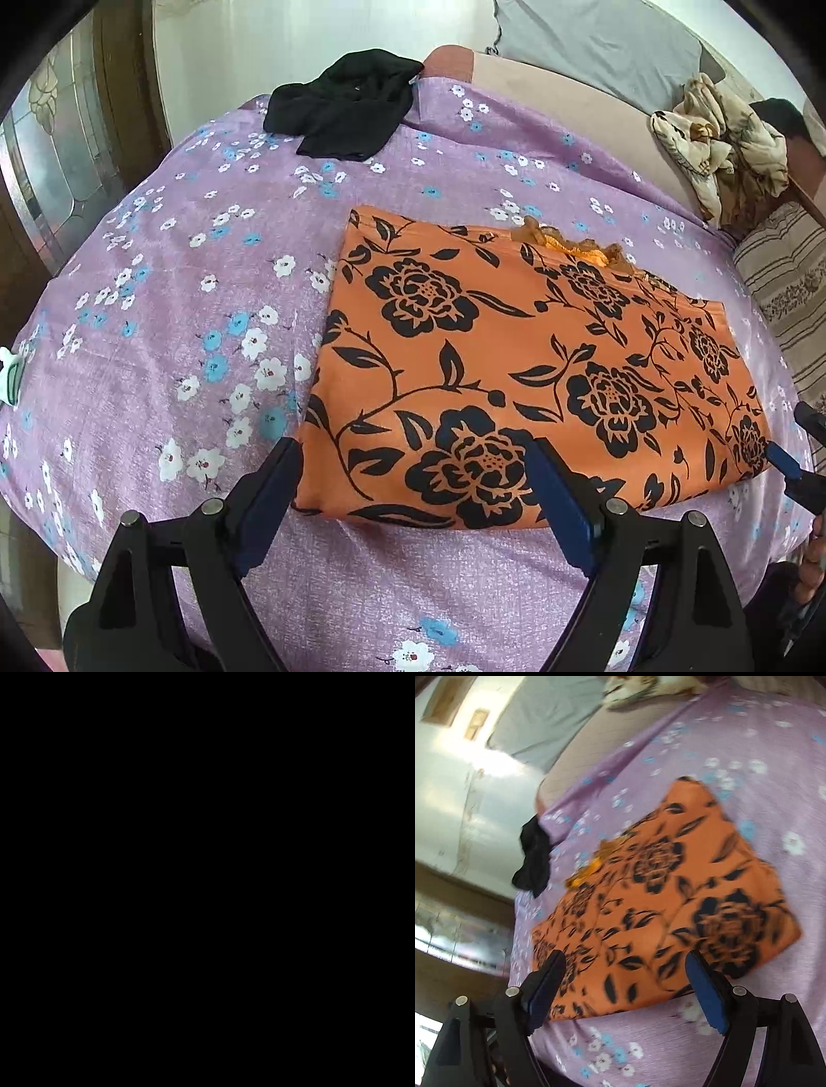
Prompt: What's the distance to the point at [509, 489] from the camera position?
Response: The depth is 15.5 centimetres.

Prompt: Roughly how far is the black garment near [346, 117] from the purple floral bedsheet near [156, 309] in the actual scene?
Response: Estimated: 40.5 centimetres.

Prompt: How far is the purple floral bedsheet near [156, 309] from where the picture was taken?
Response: About 21.8 centimetres from the camera.

